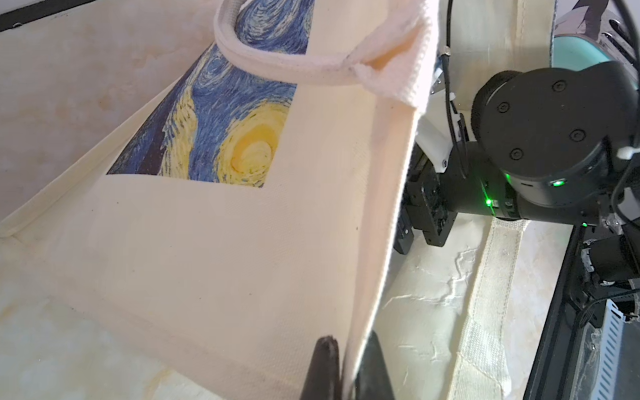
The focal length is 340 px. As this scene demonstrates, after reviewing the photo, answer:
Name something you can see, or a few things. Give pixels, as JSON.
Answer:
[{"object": "bag", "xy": [220, 243]}]

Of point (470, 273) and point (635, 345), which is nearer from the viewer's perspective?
point (470, 273)

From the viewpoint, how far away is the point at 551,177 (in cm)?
16.2

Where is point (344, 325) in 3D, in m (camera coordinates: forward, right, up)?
(0.098, 0.007, -0.033)

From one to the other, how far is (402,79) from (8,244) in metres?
0.366

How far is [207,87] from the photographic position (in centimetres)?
20.9

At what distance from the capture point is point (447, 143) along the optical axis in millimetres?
260

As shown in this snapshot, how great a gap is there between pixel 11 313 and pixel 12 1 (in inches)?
12.78

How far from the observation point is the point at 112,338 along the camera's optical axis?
0.312 meters

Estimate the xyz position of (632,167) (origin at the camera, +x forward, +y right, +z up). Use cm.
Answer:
(17.2, 17.0, 1.6)

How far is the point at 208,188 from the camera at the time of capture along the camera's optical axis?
0.180m

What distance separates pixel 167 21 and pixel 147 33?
31mm

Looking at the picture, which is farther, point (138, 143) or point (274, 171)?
point (138, 143)

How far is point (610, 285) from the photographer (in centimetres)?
52.7

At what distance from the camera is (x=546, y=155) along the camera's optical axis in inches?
6.46

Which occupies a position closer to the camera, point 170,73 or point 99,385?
point 99,385

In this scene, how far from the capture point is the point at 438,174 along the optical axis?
0.271 metres

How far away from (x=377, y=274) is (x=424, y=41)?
0.195 feet
